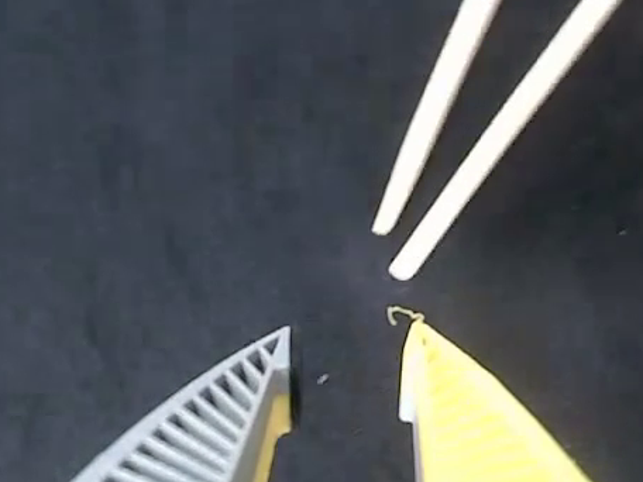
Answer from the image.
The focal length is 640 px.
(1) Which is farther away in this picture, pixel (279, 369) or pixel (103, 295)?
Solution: I think pixel (103, 295).
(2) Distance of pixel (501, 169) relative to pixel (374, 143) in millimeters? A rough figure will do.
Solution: Around 30 mm.
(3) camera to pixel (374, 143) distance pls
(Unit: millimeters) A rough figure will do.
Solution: Its depth is about 153 mm.
